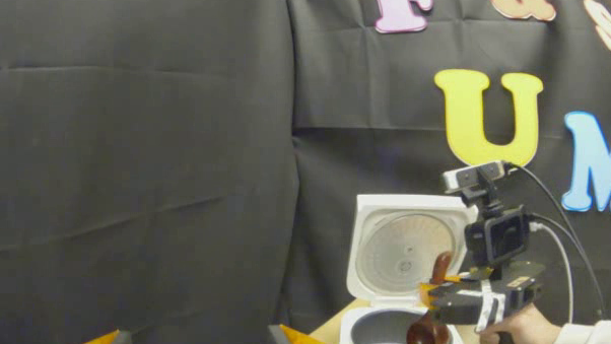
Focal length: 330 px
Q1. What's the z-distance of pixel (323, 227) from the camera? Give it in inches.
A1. 48.3

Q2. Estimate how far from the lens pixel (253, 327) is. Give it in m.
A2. 1.093

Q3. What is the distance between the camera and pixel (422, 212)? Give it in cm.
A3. 61.4

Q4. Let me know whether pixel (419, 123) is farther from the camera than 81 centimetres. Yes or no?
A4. yes

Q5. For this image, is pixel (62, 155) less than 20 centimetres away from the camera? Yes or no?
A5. no

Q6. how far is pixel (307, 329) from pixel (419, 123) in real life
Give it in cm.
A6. 100.9

